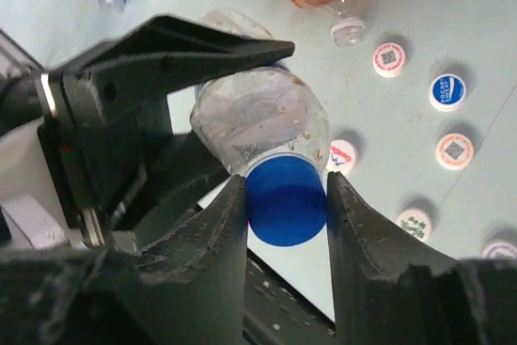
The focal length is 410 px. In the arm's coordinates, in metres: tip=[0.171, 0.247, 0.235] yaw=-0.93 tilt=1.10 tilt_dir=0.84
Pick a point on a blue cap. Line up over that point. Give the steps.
Blue cap: pixel (287, 191)
Spot straight below the gripper: (288, 183)
Offset right in the picture ≈ 0.008 m
Offset up in the picture ≈ -0.003 m
Picture right, in the arm's axes = (cos(yaw), sin(yaw)) = (cos(-0.93), sin(-0.93)) = (0.598, -0.802)
Picture up, in the arm's axes = (-sin(yaw), cos(yaw)) = (0.802, 0.598)
Move = offset right × picture right + offset up × picture up = 0.008 × (0.598, -0.802) + (-0.003) × (0.802, 0.598) = (0.002, -0.008) m
Goal = tip + move = (0.171, 0.247) + (0.002, -0.008) = (0.173, 0.239) m
Length of the move = √(0.002² + (-0.008)²) = 0.008 m
Lined up before moving (within 0.02 m)? 0.008 < 0.02, so yes
